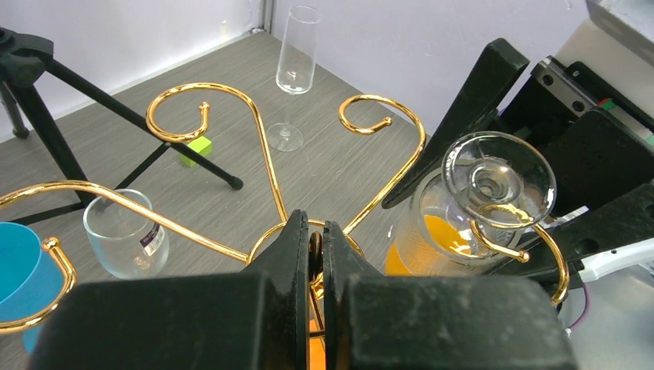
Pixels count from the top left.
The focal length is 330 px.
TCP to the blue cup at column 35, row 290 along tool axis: 29 mm
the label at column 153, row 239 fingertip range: 188 mm
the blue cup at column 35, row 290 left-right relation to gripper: Left
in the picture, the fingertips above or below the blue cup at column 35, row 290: Above
